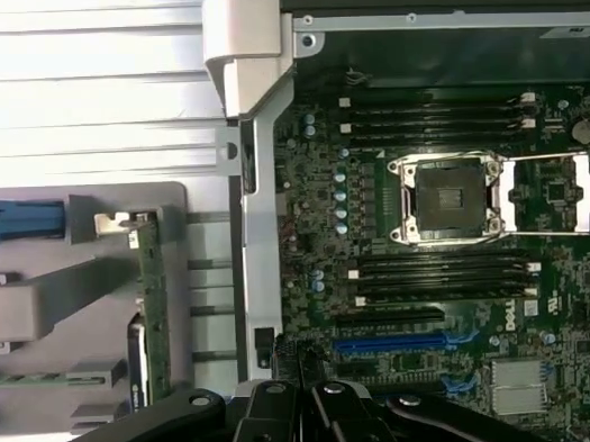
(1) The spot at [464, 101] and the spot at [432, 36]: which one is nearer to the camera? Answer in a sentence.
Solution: Measured from the camera, the closer of the spot at [464, 101] and the spot at [432, 36] is the spot at [432, 36].
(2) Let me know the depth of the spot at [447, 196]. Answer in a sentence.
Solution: The depth at the spot at [447, 196] is 367 mm.
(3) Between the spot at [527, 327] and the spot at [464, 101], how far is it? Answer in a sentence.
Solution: The Euclidean distance from the spot at [464, 101] to the spot at [527, 327] measures 196 mm.
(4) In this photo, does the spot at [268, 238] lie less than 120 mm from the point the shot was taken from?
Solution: no
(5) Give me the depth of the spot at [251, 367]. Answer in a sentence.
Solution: Looking through the camera, the spot at [251, 367] is about 211 mm away.
